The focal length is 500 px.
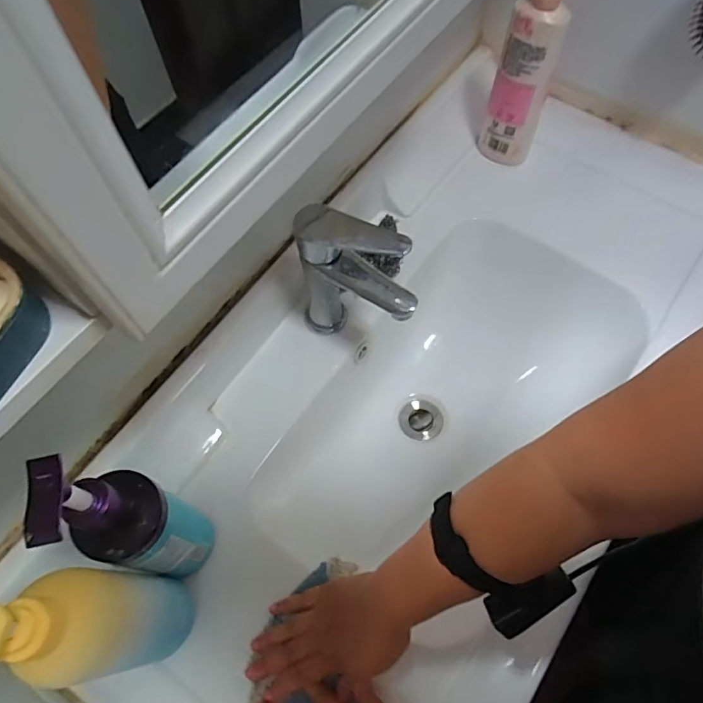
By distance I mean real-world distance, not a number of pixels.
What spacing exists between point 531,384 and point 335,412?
0.828 feet

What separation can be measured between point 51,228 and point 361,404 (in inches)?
19.08

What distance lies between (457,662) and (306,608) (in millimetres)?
150

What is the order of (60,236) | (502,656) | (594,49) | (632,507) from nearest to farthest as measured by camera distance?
(60,236), (632,507), (502,656), (594,49)

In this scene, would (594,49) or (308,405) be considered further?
(594,49)

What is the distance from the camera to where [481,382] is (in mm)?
649

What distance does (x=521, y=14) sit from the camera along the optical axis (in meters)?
0.59

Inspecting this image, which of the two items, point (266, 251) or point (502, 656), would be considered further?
point (266, 251)

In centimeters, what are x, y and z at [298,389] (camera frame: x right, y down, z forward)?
(-6.4, 5.2, 62.9)

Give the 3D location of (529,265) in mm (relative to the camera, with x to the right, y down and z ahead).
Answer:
(226, -103, 649)

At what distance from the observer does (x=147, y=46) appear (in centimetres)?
156.1

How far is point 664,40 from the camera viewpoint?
0.69m

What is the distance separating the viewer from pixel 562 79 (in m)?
0.71

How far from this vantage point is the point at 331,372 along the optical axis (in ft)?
2.07

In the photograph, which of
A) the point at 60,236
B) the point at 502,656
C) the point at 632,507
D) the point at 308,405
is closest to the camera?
the point at 60,236

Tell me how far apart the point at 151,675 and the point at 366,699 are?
199 millimetres

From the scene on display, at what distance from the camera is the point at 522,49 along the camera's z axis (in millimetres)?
611

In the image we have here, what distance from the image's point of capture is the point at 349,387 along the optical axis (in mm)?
646

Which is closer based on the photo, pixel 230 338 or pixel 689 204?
pixel 230 338

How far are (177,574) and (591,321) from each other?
0.54 m

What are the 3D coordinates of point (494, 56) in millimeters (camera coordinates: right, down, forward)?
(199, -398, 755)

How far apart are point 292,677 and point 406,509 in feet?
0.94

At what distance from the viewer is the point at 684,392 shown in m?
0.24
